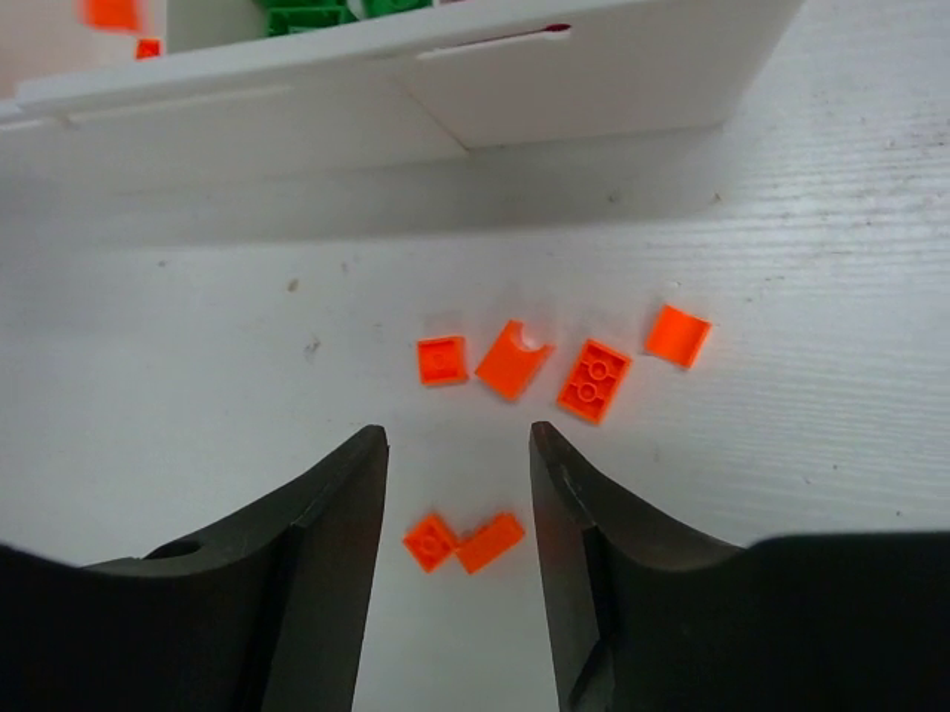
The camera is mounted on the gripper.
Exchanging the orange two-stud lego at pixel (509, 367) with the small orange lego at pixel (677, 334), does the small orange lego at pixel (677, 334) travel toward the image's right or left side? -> left
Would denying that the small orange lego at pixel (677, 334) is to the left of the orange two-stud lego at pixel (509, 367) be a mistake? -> no
